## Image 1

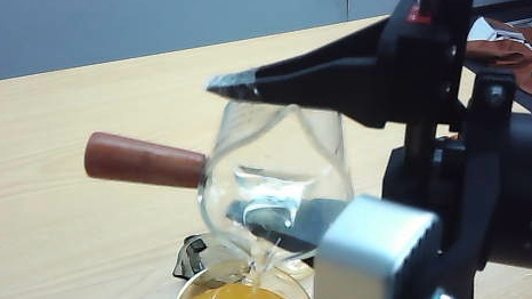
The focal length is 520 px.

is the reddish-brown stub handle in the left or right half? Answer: left
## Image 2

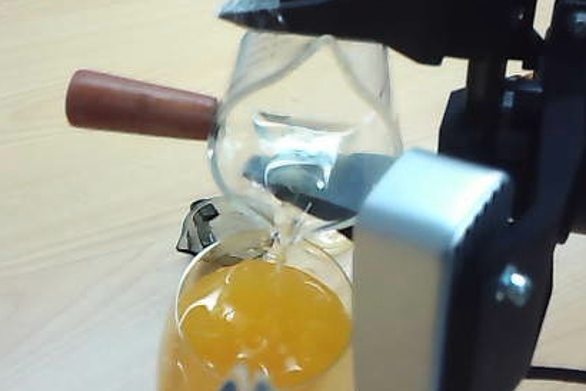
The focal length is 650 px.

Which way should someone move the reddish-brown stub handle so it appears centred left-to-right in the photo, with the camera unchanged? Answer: right
